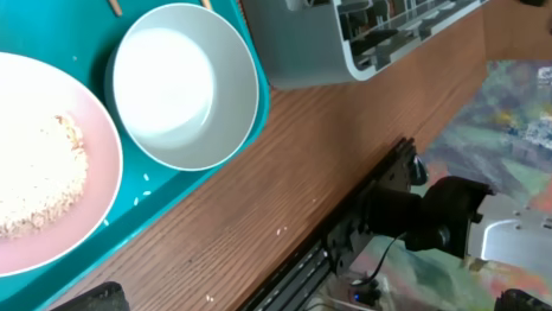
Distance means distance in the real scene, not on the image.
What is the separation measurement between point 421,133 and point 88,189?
532 millimetres

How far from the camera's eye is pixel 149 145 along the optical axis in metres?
0.308

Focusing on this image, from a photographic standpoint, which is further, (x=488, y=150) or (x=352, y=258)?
(x=488, y=150)

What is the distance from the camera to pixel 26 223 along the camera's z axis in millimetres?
257

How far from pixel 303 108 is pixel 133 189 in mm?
208

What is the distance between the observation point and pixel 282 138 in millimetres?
424

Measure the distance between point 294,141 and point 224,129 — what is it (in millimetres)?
119

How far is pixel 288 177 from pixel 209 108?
0.429ft

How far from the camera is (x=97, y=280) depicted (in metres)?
0.307

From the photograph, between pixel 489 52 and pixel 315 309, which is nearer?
pixel 489 52

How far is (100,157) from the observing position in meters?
0.265

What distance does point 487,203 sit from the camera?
0.388 m

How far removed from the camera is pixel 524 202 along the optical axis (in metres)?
0.894

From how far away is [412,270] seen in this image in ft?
4.432

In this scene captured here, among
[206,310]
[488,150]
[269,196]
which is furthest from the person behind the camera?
[488,150]

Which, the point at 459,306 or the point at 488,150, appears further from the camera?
the point at 459,306

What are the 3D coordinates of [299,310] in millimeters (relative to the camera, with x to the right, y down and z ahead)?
(27, 178, 435)

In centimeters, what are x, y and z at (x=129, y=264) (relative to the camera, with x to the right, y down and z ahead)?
(-11.8, 8.9, 32.3)

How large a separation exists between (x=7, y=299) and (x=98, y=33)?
189 mm

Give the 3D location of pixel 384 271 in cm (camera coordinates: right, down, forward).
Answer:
(42.7, 45.5, 146.7)

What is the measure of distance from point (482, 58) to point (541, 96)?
149 mm

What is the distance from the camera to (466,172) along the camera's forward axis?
97.5cm

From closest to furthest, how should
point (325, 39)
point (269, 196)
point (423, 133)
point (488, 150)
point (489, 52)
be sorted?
1. point (325, 39)
2. point (269, 196)
3. point (423, 133)
4. point (489, 52)
5. point (488, 150)
